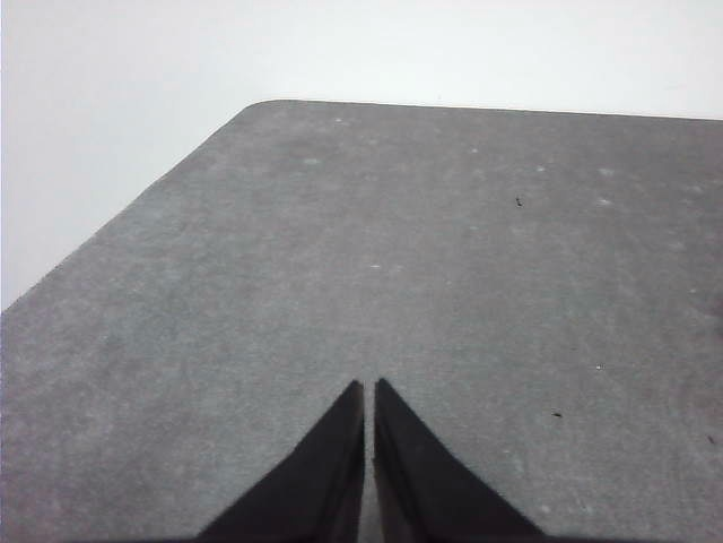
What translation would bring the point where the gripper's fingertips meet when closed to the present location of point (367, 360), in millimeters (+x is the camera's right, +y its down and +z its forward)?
(-2, 21, 172)

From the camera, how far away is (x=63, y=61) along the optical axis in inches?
28.00

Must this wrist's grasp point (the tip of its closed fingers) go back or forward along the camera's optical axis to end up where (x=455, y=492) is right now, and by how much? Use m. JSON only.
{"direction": "back", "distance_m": 0.048}

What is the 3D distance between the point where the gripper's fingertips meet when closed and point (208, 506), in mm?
141

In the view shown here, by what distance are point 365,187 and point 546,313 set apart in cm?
22.3

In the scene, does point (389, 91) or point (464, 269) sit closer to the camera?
point (464, 269)

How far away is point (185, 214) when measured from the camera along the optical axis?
441 mm

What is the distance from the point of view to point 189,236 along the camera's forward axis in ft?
1.344

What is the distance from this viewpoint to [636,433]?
0.831 ft

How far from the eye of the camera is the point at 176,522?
0.216 metres

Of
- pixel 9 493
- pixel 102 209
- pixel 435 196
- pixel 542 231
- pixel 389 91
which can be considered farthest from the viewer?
pixel 102 209

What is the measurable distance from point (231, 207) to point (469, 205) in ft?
0.692

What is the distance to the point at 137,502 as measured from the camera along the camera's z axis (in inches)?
8.77

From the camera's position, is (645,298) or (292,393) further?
(645,298)

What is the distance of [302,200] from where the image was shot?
46.4 cm

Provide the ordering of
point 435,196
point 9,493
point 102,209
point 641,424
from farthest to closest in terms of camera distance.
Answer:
point 102,209
point 435,196
point 641,424
point 9,493

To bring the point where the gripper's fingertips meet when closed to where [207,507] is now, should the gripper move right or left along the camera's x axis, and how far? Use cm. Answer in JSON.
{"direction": "left", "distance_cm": 7.1}

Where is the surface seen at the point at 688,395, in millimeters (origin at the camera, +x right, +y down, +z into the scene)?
(169, 65, 274)

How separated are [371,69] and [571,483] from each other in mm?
581

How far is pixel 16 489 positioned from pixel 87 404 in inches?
1.99

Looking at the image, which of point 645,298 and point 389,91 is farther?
point 389,91

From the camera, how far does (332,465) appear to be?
3.28 inches

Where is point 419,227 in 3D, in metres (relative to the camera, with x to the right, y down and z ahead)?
(0.041, -0.037, 0.422)

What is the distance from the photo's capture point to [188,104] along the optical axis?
2.384 ft

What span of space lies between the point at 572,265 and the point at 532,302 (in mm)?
61

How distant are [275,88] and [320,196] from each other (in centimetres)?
30.6

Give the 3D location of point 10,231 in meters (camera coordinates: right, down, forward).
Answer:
(-0.594, -0.068, 0.851)
